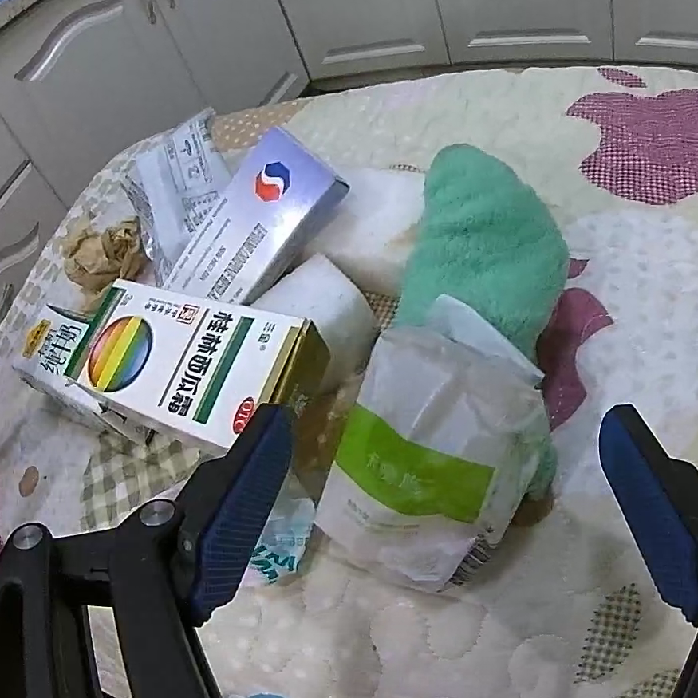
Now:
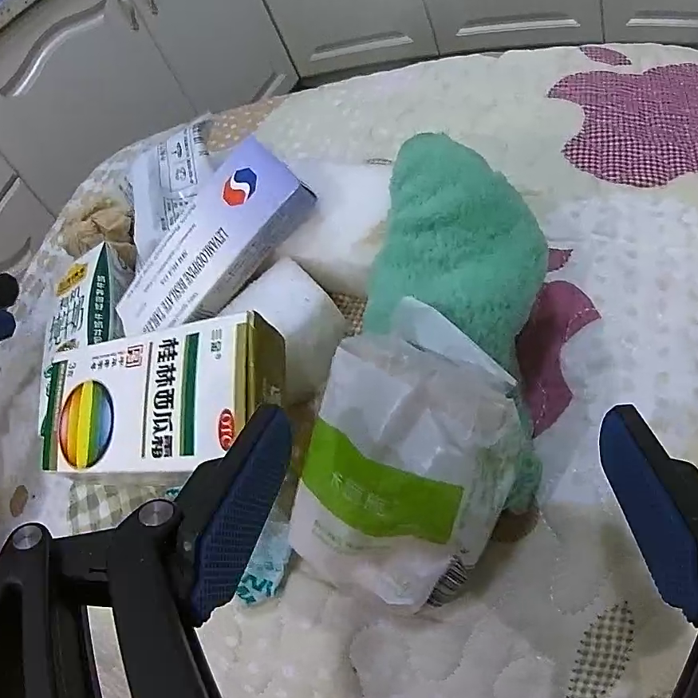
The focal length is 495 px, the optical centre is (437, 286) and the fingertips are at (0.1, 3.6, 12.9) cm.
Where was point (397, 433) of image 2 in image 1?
[435, 417]
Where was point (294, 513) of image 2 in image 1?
[325, 493]
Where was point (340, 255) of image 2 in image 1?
[374, 253]
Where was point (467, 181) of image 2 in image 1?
[498, 191]
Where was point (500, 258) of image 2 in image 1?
[527, 264]
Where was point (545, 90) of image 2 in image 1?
[564, 108]
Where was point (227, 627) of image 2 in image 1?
[247, 608]
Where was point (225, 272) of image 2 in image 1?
[268, 266]
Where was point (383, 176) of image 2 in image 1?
[415, 182]
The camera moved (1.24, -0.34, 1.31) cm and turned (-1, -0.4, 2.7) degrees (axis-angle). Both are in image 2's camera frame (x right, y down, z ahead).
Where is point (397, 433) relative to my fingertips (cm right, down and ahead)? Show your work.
In image 1: (435, 417)
Lens distortion: small
Without the rotation = (435, 417) rotated by (1, 0.4, -2.7) degrees = (444, 408)
Disparity in x = 444 - 397 = 47 px
Pixels from centre = 444 - 437 = 7 px
Depth = (focal length × move right - pixels from centre × move ahead) / disparity = (495 × 1.24 - 7 × 1.31) / 47 = (613.8 - 9.17) / 47 = 604.63 / 47 = 12.9 cm
Right of the camera ≈ -1.1 cm
Down from the camera ≈ 4.0 cm
Offset = (right, down, depth) - fingertips = (-1.1, 4.0, 12.9) - (0.1, 3.6, 12.9) = (-1.2, 0.4, 0.0) cm
Between the fingers? yes
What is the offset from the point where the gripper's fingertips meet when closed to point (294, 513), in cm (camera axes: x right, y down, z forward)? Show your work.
In image 1: (325, 493)
Lens distortion: too large to triangulate
Depth ≈ 13.7 cm
Right of the camera ≈ -4.4 cm
Down from the camera ≈ 7.0 cm
Offset = (right, down, depth) - fingertips = (-4.4, 7.0, 13.7) - (0.1, 3.6, 12.9) = (-4.5, 3.4, 0.8) cm
Between the fingers? no
